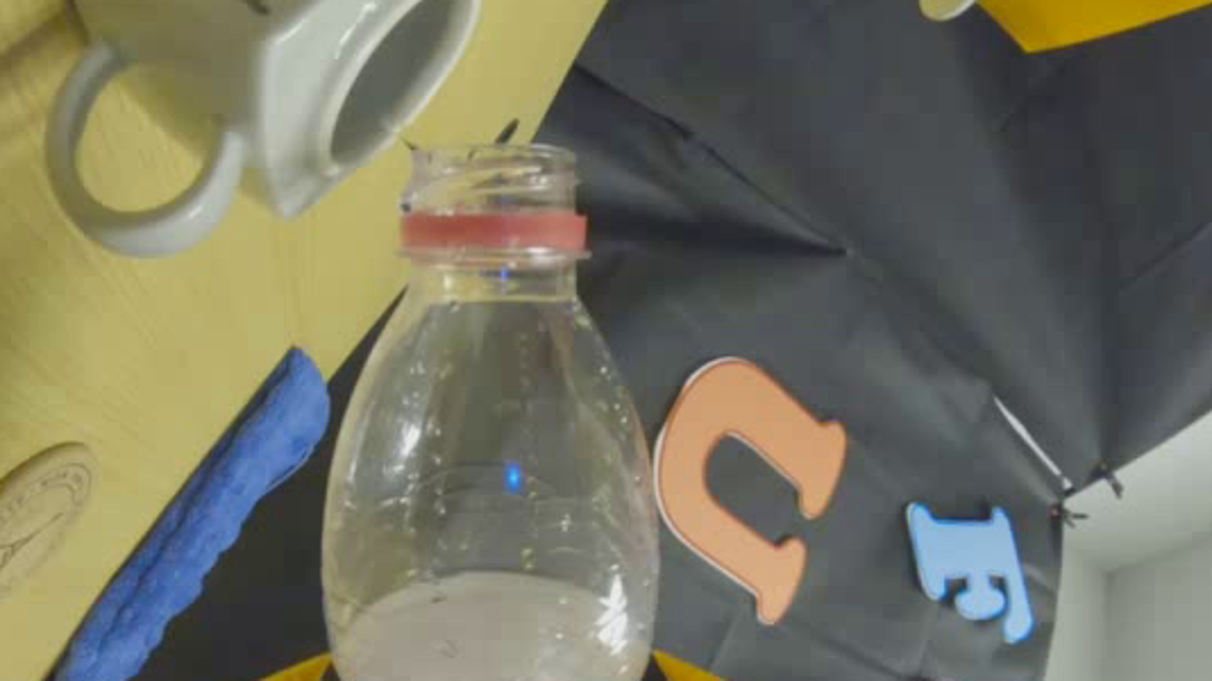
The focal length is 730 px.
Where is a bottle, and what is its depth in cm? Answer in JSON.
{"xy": [486, 520], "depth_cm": 11.2}
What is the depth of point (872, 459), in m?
1.031
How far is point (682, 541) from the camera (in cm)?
82.2
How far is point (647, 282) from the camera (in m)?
0.968
